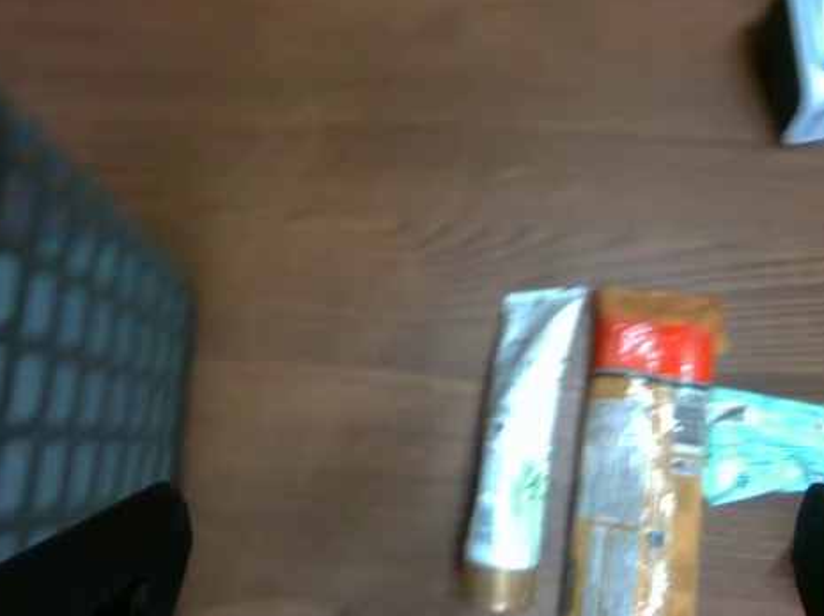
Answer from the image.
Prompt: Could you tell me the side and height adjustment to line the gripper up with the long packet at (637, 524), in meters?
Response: Right 0.098 m, down 0.213 m

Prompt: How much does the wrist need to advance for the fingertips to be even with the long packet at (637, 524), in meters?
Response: About 0.202 m

